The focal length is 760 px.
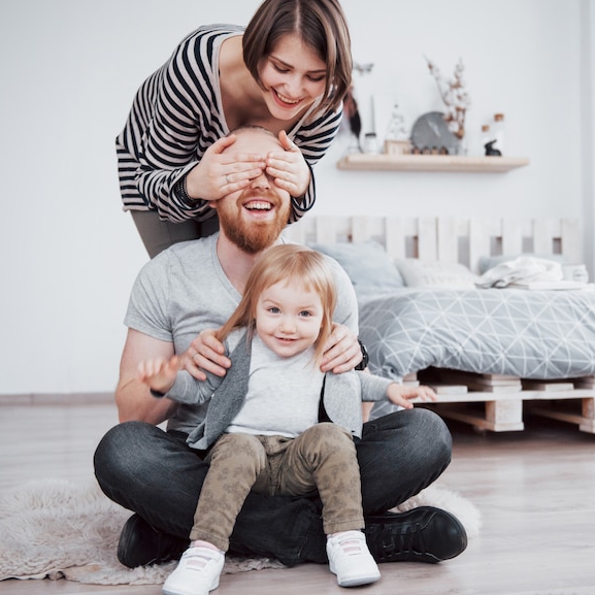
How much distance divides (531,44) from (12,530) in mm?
3937

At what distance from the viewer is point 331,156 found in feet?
13.6

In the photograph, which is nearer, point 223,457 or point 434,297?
point 223,457

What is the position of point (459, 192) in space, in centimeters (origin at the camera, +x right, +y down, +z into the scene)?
(92, -60, 428)

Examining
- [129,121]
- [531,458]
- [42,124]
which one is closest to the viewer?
[129,121]

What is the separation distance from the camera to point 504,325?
97.4 inches

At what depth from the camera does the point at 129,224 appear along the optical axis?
3.95 meters

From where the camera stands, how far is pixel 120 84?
3.95 m

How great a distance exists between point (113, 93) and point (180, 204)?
2.76 meters

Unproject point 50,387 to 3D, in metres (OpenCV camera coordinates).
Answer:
(-1.27, 0.46, 3.88)

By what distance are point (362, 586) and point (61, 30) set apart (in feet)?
11.6

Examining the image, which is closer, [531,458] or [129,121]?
[129,121]

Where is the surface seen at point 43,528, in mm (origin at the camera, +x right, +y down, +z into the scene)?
(-476, 433, 1418)

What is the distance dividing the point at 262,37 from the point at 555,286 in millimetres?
1830

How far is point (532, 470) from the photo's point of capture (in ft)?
6.80

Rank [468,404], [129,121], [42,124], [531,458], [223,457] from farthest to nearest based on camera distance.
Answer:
[42,124] → [468,404] → [531,458] → [129,121] → [223,457]

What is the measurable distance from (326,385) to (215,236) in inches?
15.1

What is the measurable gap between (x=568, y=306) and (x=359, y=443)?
1.49 meters

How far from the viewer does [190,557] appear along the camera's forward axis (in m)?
1.12

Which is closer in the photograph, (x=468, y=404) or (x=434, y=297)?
(x=434, y=297)

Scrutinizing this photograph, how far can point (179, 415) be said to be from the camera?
143cm

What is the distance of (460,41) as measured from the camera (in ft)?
13.9

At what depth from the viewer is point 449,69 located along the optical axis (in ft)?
13.9
